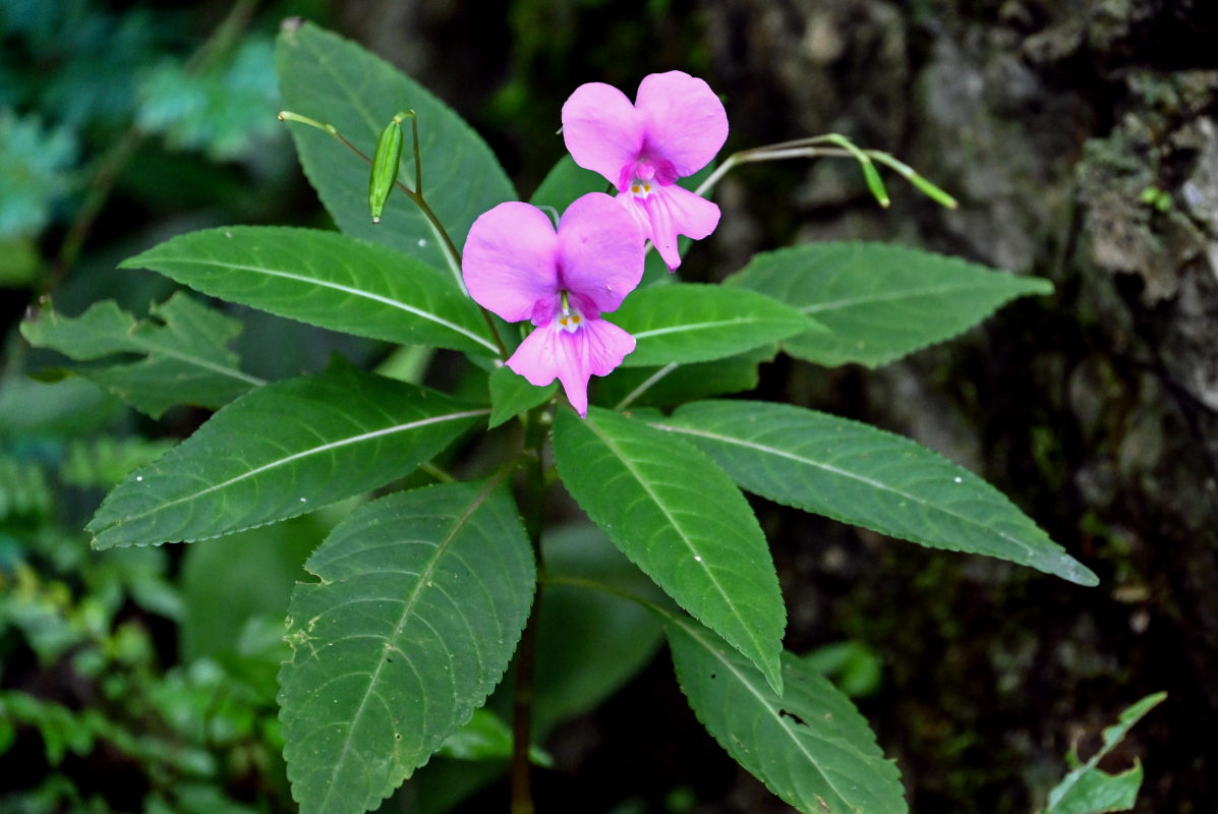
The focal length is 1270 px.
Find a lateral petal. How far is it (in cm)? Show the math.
Location: (599, 252)
Endpoints: (594, 192), (604, 309)
Size in pixels = sqrt((604 - 594)^2 + (309 - 192)^2) = 117 px
True size ≈ 1.6 cm
Depth = focal length * true size / size in pixels = 1270 * 1.6 / 117 = 17.4 cm
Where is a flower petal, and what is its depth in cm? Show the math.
Location: (571, 357)
Endpoints: (509, 367), (634, 345)
Size in pixels = sqrt((634 - 509)^2 + (367 - 345)^2) = 127 px
True size ≈ 1.8 cm
Depth = focal length * true size / size in pixels = 1270 * 1.8 / 127 = 18.0 cm
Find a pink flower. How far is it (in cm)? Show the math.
Location: (560, 285)
Endpoints: (532, 208), (586, 417)
Size in pixels = sqrt((586 - 532)^2 + (417 - 208)^2) = 216 px
True size ≈ 3.1 cm
Depth = focal length * true size / size in pixels = 1270 * 3.1 / 216 = 18.2 cm
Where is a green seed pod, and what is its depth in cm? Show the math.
Location: (384, 167)
Endpoints: (372, 222), (395, 117)
Size in pixels = sqrt((395 - 372)^2 + (222 - 117)^2) = 107 px
True size ≈ 1.5 cm
Depth = focal length * true size / size in pixels = 1270 * 1.5 / 107 = 17.8 cm
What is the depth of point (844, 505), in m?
0.20
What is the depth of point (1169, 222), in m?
0.24
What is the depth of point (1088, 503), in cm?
25.8
